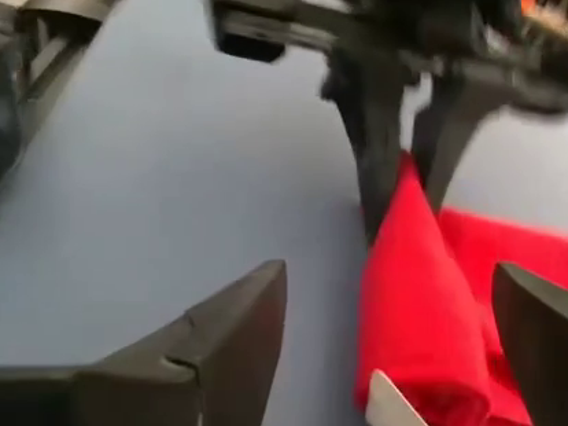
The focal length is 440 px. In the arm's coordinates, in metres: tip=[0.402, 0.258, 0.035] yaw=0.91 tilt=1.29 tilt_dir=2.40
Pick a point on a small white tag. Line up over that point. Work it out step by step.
Small white tag: pixel (390, 408)
Going straight down, the gripper lands at: (327, 394)
Gap right in the picture ≈ 0.010 m
Gap up in the picture ≈ -0.018 m
Picture right, in the arm's axes = (cos(yaw), sin(yaw)) = (cos(0.91), sin(0.91)) = (0.614, 0.790)
Picture up, in the arm's axes = (-sin(yaw), cos(yaw)) = (-0.790, 0.614)
Move = gap right * picture right + gap up * picture up = 0.010 * (0.614, 0.790) + (-0.018) * (-0.790, 0.614) = (0.020, -0.003) m
Target = tip + move = (0.402, 0.258) + (0.020, -0.003) = (0.422, 0.255) m
Length of the move = sqrt(0.020^2 + (-0.003)^2) = 0.02022 m
Lined up to begin with (within 0.02 m)? 0.02022 >= 0.02, so no
